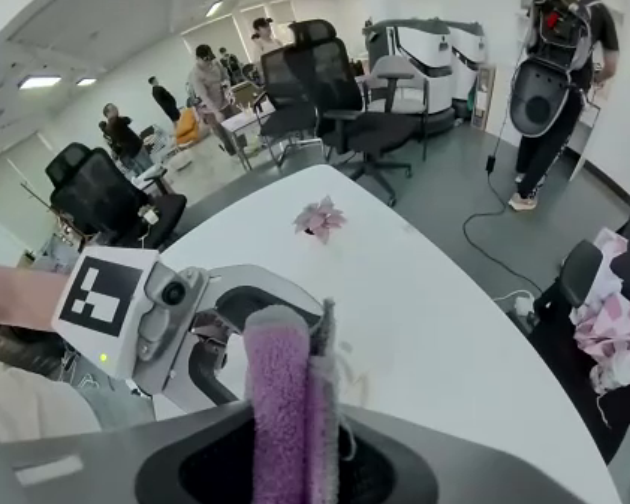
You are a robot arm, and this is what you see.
the cloth at [274, 435] camera distance (m): 0.062
the spot at pixel [490, 320] camera distance (m): 0.293
the spot at pixel [192, 222] camera distance (m): 2.088
the spot at pixel [135, 262] camera distance (m): 0.134
the spot at pixel [340, 352] camera distance (m): 0.308
the spot at pixel [427, 305] camera distance (m): 0.330
farther from viewpoint the spot at pixel [126, 109] vs the spot at pixel [404, 290]: spot at pixel [126, 109]
est. distance the spot at pixel [404, 290] to the cloth at [274, 435] (m): 0.332
